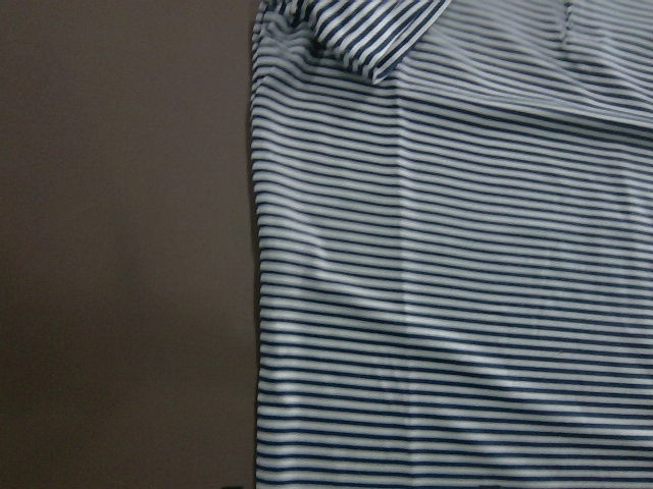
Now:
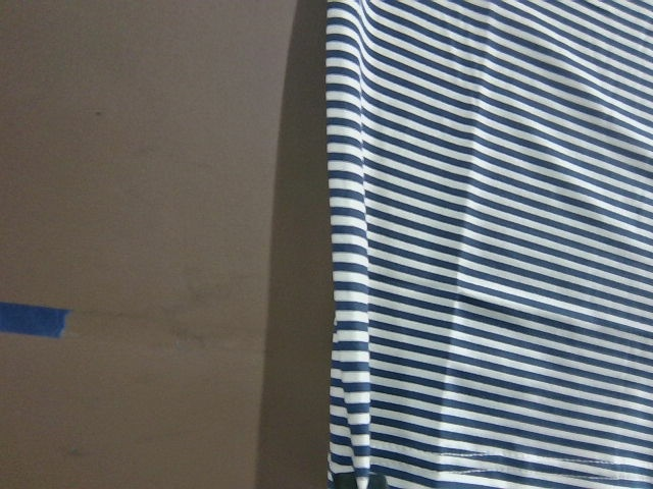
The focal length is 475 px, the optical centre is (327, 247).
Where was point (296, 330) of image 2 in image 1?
out of view
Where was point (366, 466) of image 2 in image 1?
out of view
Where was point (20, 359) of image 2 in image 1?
out of view
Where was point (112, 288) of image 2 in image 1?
out of view
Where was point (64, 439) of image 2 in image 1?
out of view
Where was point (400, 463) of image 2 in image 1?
out of view
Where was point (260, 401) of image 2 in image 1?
out of view
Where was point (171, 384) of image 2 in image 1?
out of view
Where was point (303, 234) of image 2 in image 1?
out of view
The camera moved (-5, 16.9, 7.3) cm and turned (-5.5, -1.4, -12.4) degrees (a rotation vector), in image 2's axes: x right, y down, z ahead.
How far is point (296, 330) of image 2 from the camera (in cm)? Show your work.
In image 1: out of view, so can't triangulate
Depth by eye ≈ 18.8 cm
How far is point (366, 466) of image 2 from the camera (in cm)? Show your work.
In image 1: out of view, so can't triangulate
Depth by eye ≈ 15.9 cm
